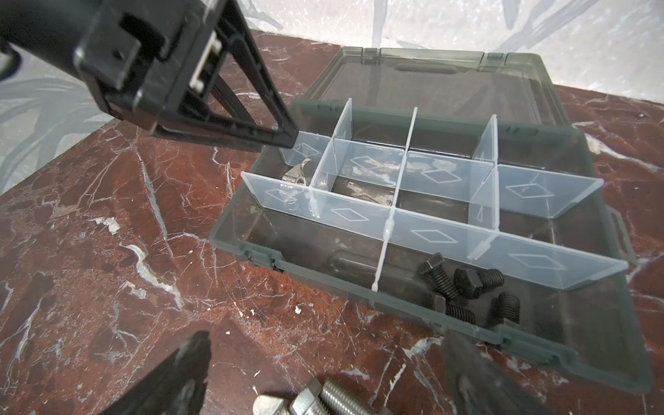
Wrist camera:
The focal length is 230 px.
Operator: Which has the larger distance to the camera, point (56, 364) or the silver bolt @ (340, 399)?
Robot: point (56, 364)
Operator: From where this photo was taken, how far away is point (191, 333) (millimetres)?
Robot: 213 millimeters
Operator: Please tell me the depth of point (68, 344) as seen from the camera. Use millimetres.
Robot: 223 millimeters
